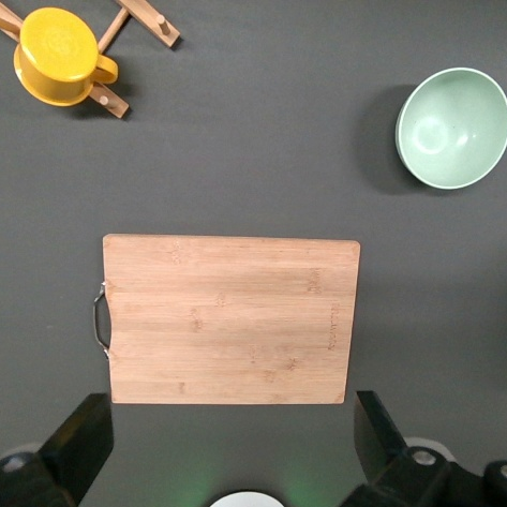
To get my fingers lined up with the bamboo board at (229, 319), which way and how far do I move sideways?
a: right 3 cm
b: left 3 cm
b

Forward gap along the approach axis between gripper tips and the bamboo board?
a: 16 cm
b: 39 cm
c: 25 cm
b

